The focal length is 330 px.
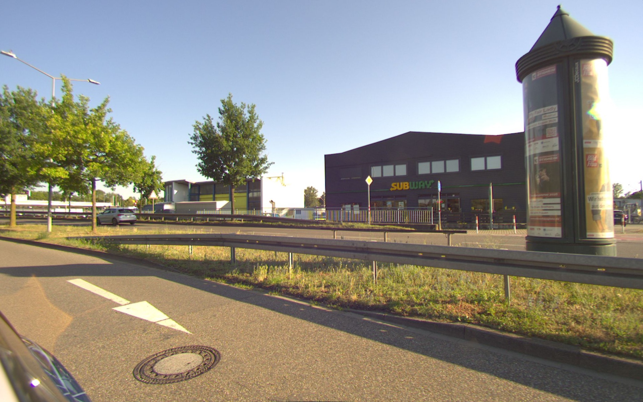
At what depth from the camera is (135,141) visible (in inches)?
784

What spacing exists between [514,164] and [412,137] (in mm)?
8478

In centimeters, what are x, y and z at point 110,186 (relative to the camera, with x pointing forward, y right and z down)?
(1947, -1200, -75)

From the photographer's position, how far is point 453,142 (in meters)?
28.7

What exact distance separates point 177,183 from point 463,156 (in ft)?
125

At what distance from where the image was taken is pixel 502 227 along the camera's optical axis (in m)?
24.1

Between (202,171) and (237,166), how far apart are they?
332 centimetres

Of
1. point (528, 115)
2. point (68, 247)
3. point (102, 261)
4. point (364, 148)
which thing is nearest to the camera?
point (528, 115)

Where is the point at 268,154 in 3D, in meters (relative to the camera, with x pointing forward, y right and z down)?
(27.17, -3.88, -3.55)

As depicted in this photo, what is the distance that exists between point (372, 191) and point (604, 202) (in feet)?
84.5

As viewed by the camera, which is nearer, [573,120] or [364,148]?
[573,120]

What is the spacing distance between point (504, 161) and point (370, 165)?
444 inches

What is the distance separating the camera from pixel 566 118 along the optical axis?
6540 millimetres

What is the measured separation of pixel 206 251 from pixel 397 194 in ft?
76.6

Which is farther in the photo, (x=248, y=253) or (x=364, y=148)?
(x=364, y=148)

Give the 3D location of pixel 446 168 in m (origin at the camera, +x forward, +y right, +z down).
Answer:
(29.02, 11.30, -2.63)

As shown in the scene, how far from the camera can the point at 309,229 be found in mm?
21332

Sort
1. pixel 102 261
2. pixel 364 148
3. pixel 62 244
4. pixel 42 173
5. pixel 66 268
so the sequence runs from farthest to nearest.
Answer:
1. pixel 364 148
2. pixel 42 173
3. pixel 62 244
4. pixel 102 261
5. pixel 66 268

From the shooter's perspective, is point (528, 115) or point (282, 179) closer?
point (528, 115)

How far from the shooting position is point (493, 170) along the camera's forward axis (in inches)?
1072

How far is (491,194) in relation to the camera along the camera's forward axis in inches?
954

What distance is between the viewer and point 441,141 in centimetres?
2919

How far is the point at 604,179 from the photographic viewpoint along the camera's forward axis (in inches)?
249
